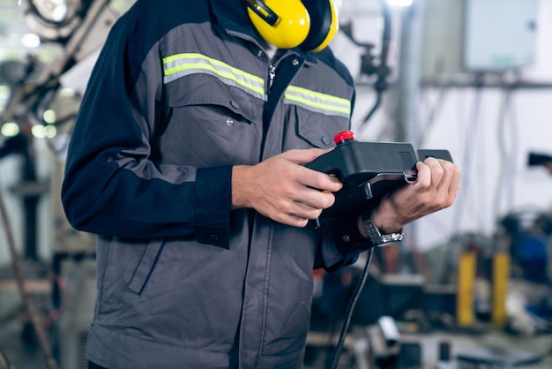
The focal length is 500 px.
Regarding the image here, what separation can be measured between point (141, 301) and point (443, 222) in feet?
13.1

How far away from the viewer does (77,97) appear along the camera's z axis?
6.26 ft

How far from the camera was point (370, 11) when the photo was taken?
4.14m

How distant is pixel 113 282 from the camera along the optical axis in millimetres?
859

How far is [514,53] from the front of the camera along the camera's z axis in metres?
4.12

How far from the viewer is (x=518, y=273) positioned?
430 centimetres

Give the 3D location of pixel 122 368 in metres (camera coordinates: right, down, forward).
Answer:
(-0.26, 0.31, 0.84)

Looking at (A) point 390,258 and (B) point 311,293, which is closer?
(B) point 311,293

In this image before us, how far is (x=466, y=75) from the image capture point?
439cm

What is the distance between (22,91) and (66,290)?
817 millimetres

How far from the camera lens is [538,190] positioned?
444 cm

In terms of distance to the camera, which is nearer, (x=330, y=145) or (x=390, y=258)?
(x=330, y=145)

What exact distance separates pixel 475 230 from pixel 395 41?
5.95ft

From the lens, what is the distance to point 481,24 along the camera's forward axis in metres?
4.18

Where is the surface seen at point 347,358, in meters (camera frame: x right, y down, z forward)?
(0.40, 0.98, 2.78)

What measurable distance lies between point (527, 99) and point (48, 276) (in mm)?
4096

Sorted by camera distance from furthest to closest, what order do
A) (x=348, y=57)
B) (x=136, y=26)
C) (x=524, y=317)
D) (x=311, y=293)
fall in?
(x=524, y=317)
(x=348, y=57)
(x=311, y=293)
(x=136, y=26)

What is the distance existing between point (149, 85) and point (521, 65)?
4.09 m

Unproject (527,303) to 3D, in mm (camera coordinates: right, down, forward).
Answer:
(1987, 936, 3914)

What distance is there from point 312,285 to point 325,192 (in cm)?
33

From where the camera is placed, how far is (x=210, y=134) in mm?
871

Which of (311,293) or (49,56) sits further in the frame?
(49,56)

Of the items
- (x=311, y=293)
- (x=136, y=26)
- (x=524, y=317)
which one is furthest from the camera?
(x=524, y=317)
